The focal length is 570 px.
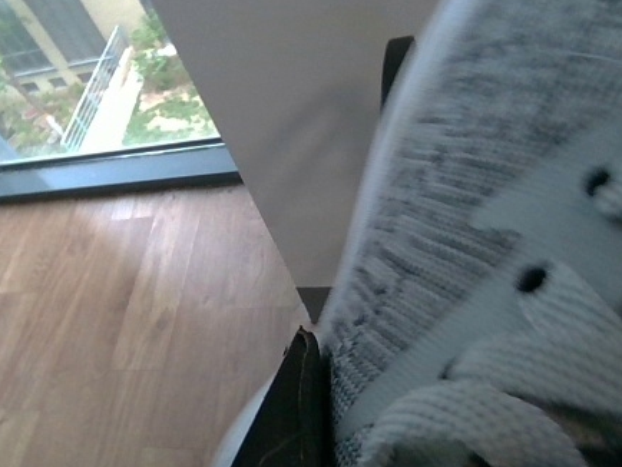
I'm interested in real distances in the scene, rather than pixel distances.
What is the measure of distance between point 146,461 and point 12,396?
32.5cm

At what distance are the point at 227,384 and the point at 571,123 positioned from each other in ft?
3.051

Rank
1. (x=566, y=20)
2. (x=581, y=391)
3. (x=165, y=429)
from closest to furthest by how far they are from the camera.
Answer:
(x=581, y=391) → (x=566, y=20) → (x=165, y=429)

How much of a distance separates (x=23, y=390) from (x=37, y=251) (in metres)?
0.342

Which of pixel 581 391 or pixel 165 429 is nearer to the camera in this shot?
pixel 581 391

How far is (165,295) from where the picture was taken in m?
1.096

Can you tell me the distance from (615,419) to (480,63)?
0.057 meters

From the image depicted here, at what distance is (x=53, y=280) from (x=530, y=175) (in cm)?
125.0

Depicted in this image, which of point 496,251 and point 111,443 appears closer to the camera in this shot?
point 496,251

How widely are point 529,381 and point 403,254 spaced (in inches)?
1.03

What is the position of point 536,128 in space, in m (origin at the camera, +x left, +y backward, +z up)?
(-0.032, -0.083, 0.015)

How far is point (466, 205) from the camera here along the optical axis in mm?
83

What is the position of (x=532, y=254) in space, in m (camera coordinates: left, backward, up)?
(-0.028, -0.074, -0.003)

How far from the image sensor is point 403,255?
0.280 ft

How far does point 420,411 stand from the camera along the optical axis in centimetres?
6.6

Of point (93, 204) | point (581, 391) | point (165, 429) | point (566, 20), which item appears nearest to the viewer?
point (581, 391)

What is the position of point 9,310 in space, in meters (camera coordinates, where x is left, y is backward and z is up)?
(0.633, -1.158, -0.161)

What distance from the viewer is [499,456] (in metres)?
0.063

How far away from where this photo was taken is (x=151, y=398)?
0.966m

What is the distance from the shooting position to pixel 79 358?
1.046 m

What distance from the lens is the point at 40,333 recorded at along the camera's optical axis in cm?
110.4

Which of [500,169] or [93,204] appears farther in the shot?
[93,204]

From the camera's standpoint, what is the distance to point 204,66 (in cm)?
58.4
